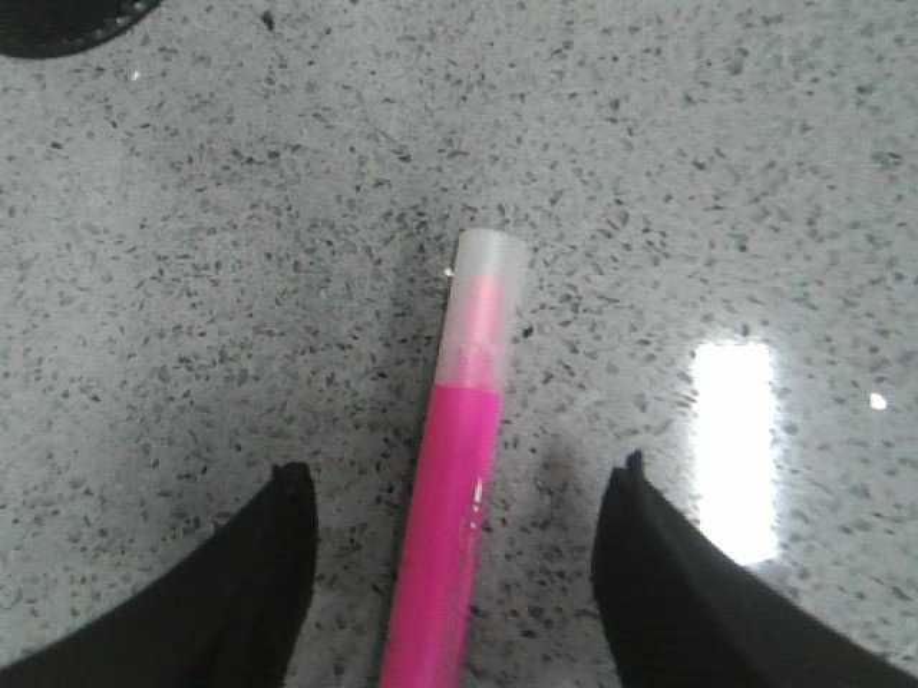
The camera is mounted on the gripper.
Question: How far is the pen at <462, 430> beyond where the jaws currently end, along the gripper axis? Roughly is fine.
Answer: 3cm

